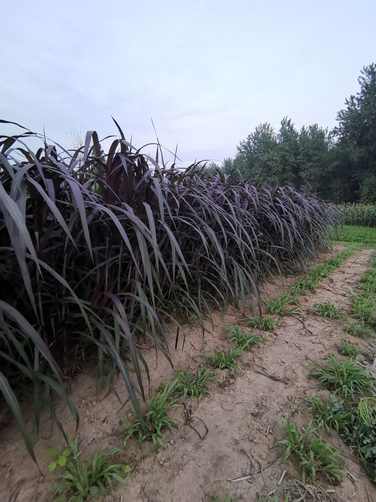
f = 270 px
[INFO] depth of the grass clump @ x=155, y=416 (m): 1.137
